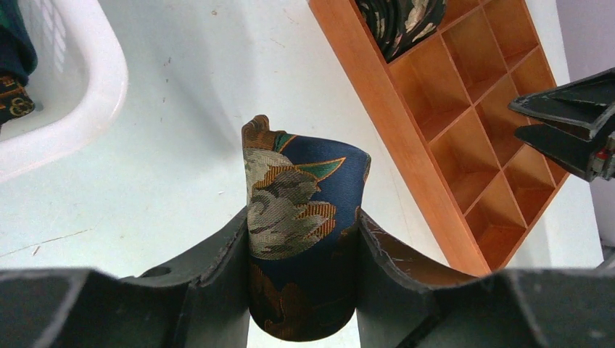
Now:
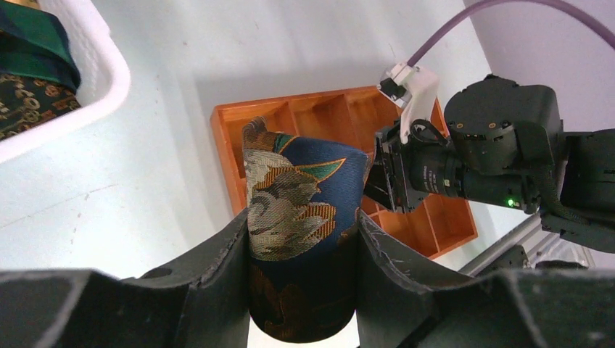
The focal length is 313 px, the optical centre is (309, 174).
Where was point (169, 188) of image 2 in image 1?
[171, 238]
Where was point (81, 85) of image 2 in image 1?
[37, 71]
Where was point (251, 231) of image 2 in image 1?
on the gripper
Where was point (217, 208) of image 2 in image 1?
hidden
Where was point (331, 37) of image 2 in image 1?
hidden
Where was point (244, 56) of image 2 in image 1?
[296, 44]
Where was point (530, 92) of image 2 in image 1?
out of view
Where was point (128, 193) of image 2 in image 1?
[107, 245]
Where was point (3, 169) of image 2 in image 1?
out of view
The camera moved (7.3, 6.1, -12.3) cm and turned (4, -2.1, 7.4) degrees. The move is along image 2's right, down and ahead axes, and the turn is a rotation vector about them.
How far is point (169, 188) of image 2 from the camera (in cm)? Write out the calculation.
In image 1: (171, 238)
Lens distortion: small
With the camera's turn undone = (171, 238) rotated by (-4, 2.1, -7.4) degrees = (193, 277)
Parallax in y = 277 − 188 = 89 px
Pixels from centre = 277 − 174 = 103 px
Depth = (focal length × move down − pixels from centre × move ahead) / parallax = (313 × 6.1 − 103 × (-12.3)) / 89 = (1909.3 − (-1266.9)) / 89 = 3176.2 / 89 = 35.7 cm
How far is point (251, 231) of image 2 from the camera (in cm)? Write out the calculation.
In image 1: it moves with the camera, so can't triangulate
Depth by eye ≈ 10.8 cm
